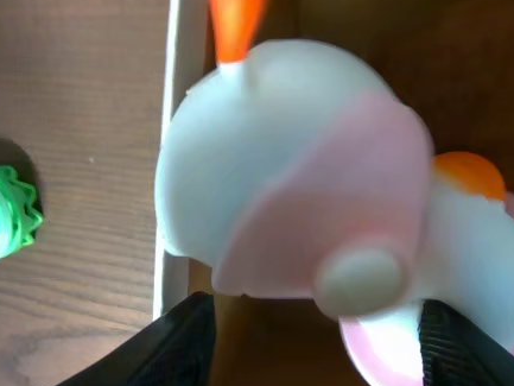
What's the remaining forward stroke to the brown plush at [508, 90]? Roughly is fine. About 8 cm
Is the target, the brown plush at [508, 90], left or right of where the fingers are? Right
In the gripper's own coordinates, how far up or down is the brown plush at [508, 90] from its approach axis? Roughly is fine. Up by 4 cm
